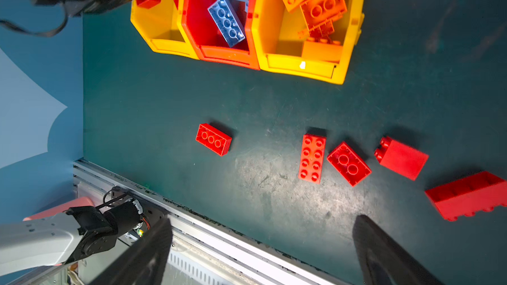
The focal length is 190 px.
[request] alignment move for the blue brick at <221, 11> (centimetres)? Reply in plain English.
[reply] To line the gripper up with the blue brick at <221, 11>, it should move 4.9 cm left and 9.7 cm up.
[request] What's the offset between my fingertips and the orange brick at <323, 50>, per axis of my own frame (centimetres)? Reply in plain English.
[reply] Using the gripper's own axes, the move from the fingertips to the orange brick at <323, 50> is 8.7 cm right, 5.5 cm up and 18.4 cm forward.
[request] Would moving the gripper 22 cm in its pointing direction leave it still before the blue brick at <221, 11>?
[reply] Yep.
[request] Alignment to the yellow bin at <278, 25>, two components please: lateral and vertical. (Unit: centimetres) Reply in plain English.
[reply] You point straight at the yellow bin at <278, 25> after moving 3.8 cm right and 7.9 cm up.
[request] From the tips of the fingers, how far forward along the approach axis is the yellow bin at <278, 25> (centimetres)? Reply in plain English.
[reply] The remaining forward travel before the fingers are even with the yellow bin at <278, 25> is 25.5 cm.
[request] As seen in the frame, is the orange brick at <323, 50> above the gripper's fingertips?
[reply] Yep.
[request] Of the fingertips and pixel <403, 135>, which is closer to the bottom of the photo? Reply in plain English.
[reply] The fingertips are nearer the bottom of the photo than pixel <403, 135>.
